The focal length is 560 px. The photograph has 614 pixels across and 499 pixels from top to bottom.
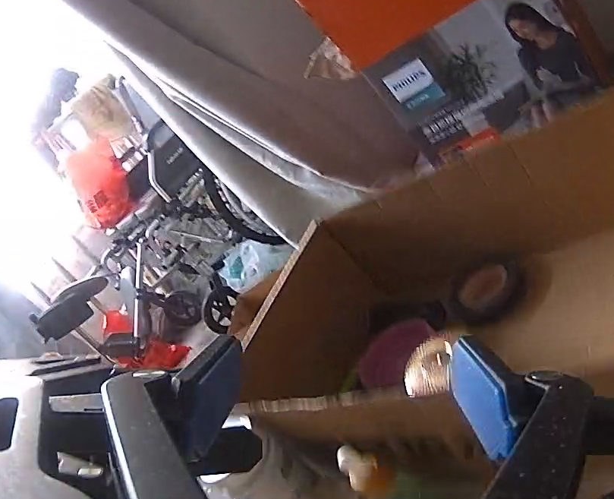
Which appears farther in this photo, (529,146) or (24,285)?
(24,285)

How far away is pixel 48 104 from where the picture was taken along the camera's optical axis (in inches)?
93.61

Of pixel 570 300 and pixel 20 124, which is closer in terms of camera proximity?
pixel 570 300

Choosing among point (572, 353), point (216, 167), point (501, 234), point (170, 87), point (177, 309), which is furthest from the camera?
point (177, 309)

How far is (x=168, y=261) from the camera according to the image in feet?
6.968

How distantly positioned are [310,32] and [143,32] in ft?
1.794

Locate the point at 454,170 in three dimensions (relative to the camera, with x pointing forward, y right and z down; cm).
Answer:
(45.8, 12.2, -6.5)

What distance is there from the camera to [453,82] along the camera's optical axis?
3.844ft

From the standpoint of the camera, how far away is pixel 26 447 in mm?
70

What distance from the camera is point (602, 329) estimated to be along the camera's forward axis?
0.367 m

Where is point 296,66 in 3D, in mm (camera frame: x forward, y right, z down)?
(1625, -35, -539)

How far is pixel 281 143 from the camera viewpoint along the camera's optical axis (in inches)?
60.89

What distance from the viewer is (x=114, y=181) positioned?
2184 millimetres

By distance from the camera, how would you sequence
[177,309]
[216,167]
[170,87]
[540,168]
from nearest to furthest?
[540,168] < [170,87] < [216,167] < [177,309]

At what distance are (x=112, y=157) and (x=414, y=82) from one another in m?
1.470

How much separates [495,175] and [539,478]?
0.409 metres

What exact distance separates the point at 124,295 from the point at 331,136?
3.471 ft

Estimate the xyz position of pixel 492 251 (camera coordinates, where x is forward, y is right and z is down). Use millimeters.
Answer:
(498, 168, 2)

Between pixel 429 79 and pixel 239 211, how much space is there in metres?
1.034

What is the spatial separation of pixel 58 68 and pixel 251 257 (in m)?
1.292

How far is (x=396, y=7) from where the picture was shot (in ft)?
3.566

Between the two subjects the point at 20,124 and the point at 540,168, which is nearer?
the point at 540,168

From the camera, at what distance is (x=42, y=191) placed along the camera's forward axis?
7.919 ft
